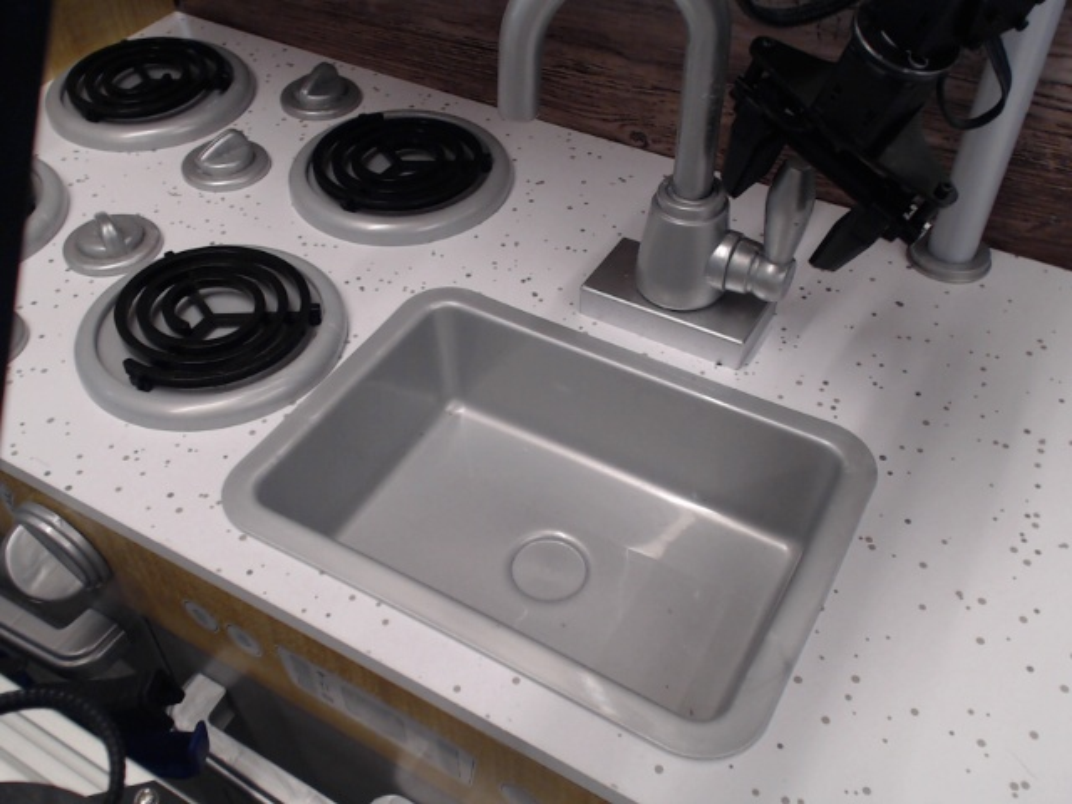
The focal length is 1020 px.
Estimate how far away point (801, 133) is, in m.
0.422
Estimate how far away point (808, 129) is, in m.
0.424
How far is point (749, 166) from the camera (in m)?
0.452
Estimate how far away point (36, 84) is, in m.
0.131
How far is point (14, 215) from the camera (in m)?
0.138
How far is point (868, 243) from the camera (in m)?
0.419
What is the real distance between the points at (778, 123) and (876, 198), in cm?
5.3
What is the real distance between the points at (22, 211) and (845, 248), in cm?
35.5
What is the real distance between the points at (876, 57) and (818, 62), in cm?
6.0
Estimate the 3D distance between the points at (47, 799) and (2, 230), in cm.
18.4
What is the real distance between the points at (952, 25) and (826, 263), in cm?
11.8
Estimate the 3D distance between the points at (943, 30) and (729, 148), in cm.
11.2
